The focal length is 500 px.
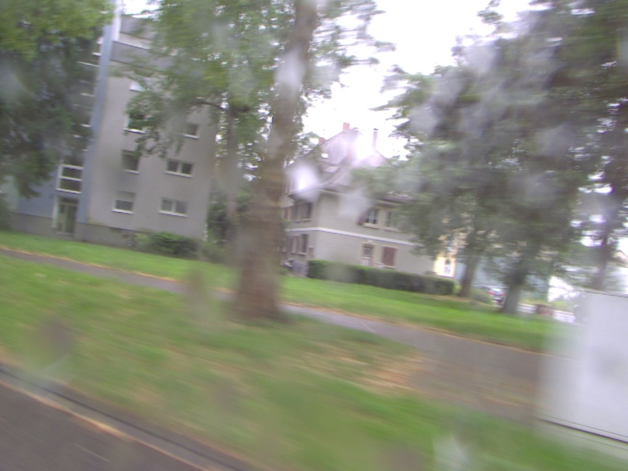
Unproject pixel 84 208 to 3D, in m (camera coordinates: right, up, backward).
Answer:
(-15.27, 1.70, -32.76)

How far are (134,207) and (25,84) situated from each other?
13.9 meters

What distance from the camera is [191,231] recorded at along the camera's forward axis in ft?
117

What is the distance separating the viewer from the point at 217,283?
13.8 m

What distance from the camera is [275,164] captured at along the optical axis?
7.54 metres

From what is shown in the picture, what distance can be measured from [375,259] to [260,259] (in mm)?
33758

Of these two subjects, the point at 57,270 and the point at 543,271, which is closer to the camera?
the point at 57,270

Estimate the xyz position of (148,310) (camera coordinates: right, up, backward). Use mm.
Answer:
(-2572, -1120, -7657)

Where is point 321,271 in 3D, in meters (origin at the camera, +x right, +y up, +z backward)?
(0.49, -2.52, -35.67)

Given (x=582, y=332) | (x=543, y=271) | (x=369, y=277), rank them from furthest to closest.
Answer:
(x=369, y=277) → (x=543, y=271) → (x=582, y=332)

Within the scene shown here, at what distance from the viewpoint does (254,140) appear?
108 feet

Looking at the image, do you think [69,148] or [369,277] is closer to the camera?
[69,148]

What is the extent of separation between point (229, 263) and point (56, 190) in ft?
42.7

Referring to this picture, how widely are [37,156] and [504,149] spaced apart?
67.7 ft

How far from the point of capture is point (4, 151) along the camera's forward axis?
2364cm

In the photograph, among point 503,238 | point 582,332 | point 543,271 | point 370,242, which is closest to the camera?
point 582,332

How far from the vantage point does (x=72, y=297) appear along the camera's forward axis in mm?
7508

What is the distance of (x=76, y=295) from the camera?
810 centimetres

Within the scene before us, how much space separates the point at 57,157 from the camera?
27.6m

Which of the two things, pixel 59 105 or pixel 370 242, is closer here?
pixel 59 105

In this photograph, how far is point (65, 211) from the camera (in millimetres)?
34180

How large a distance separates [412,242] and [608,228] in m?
21.7

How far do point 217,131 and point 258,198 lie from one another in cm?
3004
